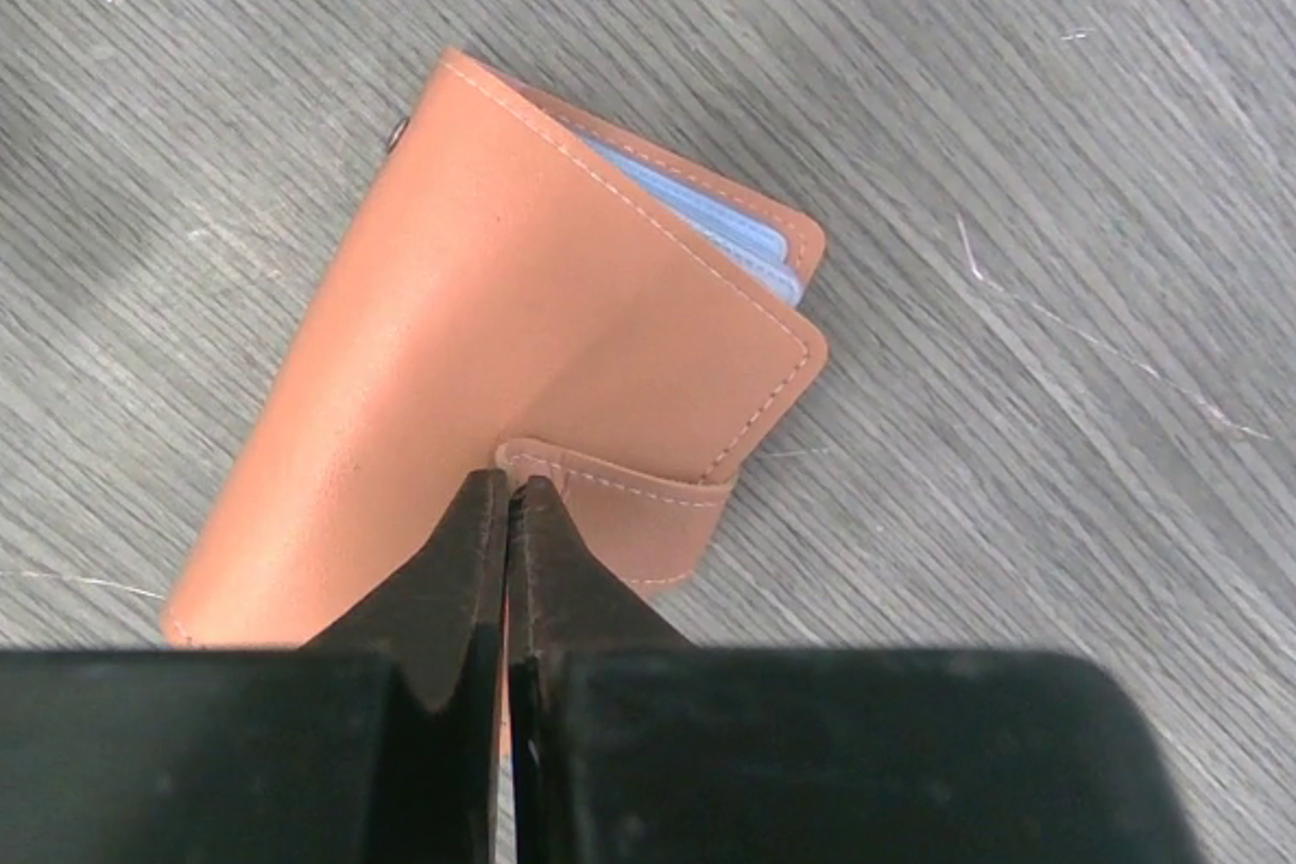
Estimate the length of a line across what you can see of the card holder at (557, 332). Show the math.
Actual span ≈ 7.6 cm
Edge pixels: (294, 336), (710, 534)
Apparent span = sqrt((710 - 294)^2 + (534 - 336)^2) = 461 px
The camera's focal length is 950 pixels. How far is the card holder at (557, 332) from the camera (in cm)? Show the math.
Depth = focal length * actual span / apparent span = 950 * 7.6 / 461 = 15.7 cm
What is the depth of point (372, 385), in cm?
14.4
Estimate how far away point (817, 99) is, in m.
0.160
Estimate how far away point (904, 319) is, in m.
0.169
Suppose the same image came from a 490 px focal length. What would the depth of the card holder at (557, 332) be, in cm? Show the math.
Depth = focal length * actual span / apparent span = 490 * 7.6 / 461 = 8.1 cm
